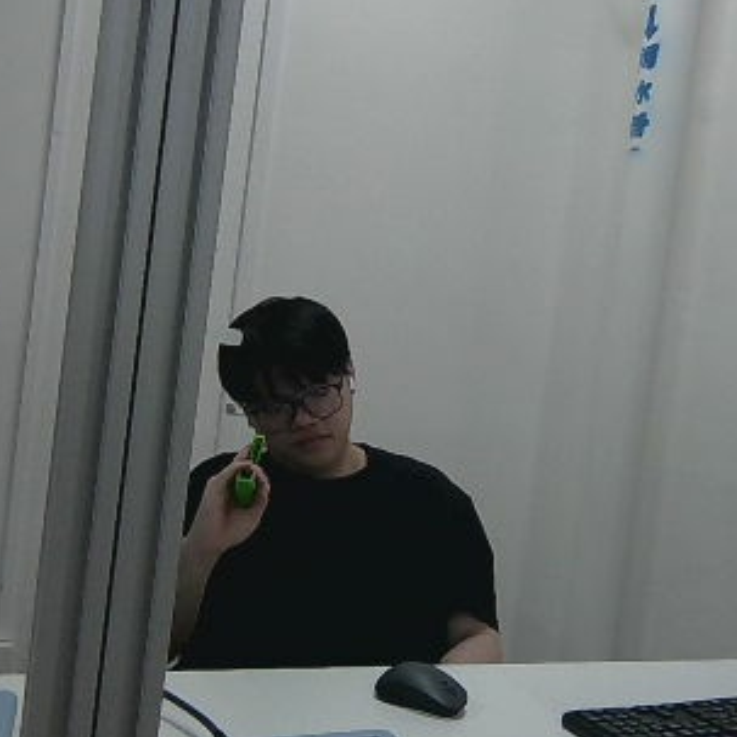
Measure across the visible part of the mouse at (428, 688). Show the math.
True size ~ 9.5 cm
Opposite edges: (383, 676), (465, 698)
Size in the image = sqrt((465 - 383)**2 + (698 - 676)**2) = 85 px
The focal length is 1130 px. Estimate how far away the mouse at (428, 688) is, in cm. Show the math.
Depth = focal length * true size / size in the image = 1130 * 9.5 / 85 = 126.3 cm
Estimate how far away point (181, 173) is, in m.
0.528
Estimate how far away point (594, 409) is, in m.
2.724
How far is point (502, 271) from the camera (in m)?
2.790
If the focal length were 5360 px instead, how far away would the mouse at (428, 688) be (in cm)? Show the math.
Depth = focal length * true size / size in the image = 5360 * 9.5 / 85 = 599.1 cm
